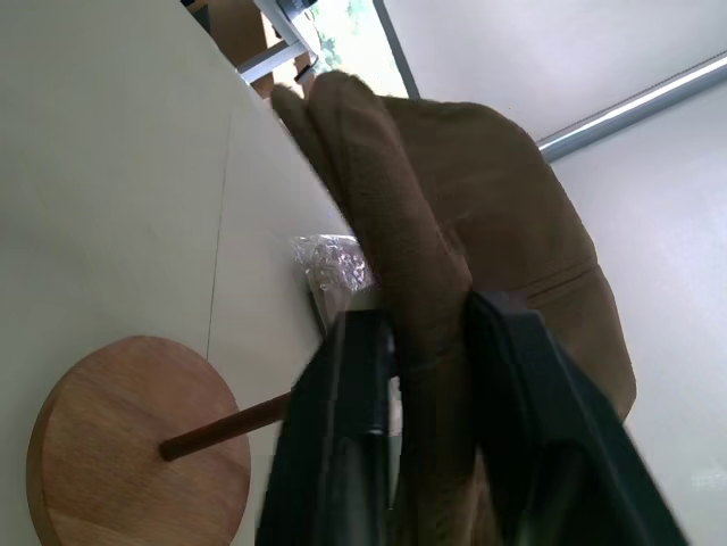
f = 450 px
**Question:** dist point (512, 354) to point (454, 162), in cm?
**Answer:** ~8.8 cm

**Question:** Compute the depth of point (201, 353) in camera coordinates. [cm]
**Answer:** ~32.9 cm

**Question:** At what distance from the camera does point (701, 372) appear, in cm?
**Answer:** ~74.5 cm

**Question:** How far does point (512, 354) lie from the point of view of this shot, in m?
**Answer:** ~0.067 m

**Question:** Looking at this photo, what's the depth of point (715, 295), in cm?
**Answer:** ~76.8 cm

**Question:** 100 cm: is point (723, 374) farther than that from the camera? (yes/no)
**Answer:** no

